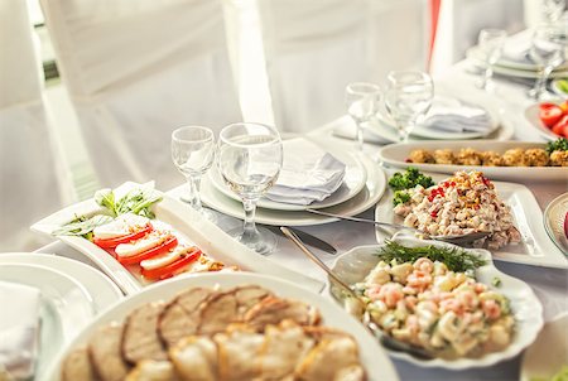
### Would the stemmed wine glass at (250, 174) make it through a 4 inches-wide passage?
Yes.

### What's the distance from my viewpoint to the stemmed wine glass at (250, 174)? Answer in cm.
130.5 centimeters.

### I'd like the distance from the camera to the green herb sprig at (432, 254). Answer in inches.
50.1 inches.

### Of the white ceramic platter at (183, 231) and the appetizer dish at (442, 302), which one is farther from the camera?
The white ceramic platter.

